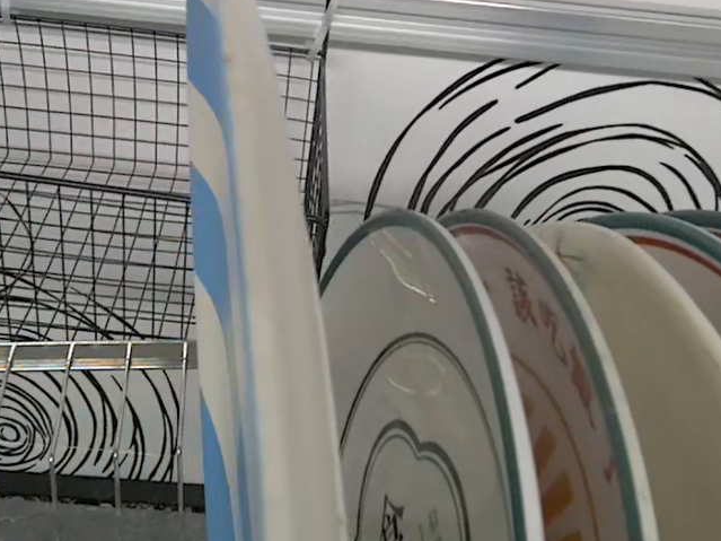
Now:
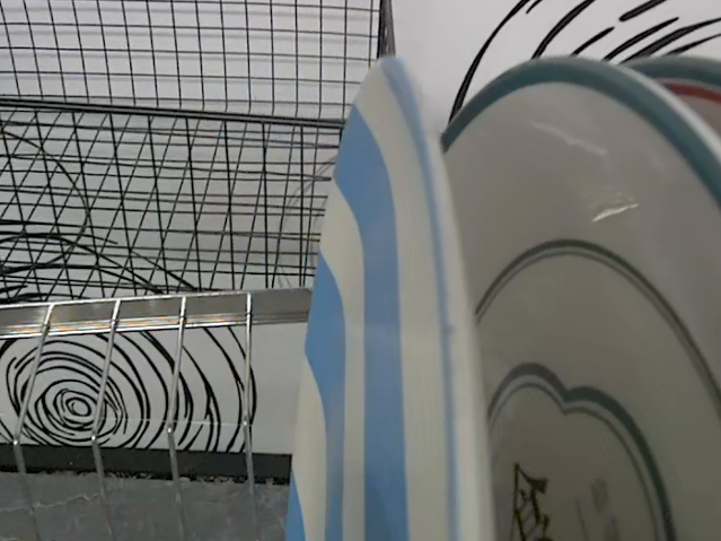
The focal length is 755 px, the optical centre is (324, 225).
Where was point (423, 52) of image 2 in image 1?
[349, 135]
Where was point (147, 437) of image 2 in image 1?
[72, 464]
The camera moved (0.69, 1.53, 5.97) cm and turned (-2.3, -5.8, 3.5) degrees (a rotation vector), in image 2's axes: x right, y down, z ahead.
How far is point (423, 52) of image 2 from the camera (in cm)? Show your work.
Same point in image 1: (349, 135)
Lens distortion: small, but non-square pixels can throw off triangulation
Estimated depth ≈ 43.7 cm
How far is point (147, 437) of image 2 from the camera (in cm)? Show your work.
Same point in image 1: (72, 464)
Lens distortion: small, but non-square pixels can throw off triangulation
Estimated depth ≈ 64.6 cm
